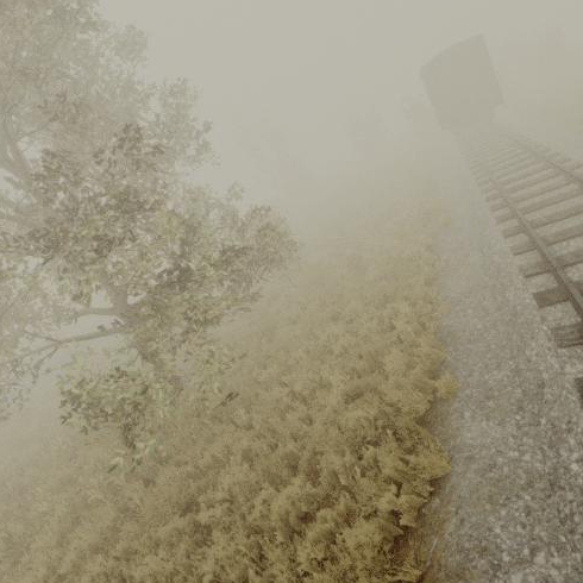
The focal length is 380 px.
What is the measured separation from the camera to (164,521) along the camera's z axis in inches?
255

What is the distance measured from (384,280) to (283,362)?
378 cm

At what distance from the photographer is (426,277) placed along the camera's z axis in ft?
30.4

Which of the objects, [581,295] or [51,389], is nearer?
[581,295]

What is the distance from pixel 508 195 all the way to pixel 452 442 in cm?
769

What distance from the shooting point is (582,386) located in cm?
403

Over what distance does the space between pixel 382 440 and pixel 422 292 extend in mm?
3976

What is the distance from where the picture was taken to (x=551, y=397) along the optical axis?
421 cm

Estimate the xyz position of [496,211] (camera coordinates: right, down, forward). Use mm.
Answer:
(5545, -2166, 9757)

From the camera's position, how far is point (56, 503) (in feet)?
27.1

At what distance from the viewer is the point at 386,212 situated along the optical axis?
1732cm

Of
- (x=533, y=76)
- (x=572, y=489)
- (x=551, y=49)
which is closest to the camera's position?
(x=572, y=489)

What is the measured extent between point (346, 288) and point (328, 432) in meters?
5.30

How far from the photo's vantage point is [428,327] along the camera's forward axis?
7.58m

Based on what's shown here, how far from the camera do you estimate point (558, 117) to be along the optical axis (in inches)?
671

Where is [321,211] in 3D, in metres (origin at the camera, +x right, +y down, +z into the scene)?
(2.17, -5.50, 25.54)

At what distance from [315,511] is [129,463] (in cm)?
466

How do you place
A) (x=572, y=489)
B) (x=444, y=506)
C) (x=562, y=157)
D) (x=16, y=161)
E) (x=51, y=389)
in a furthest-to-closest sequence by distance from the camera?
(x=51, y=389), (x=562, y=157), (x=16, y=161), (x=444, y=506), (x=572, y=489)

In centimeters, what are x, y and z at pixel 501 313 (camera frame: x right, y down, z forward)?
(353, 36, 614)

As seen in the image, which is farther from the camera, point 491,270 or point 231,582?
point 491,270

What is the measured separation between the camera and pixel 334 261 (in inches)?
561

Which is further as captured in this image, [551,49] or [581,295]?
[551,49]
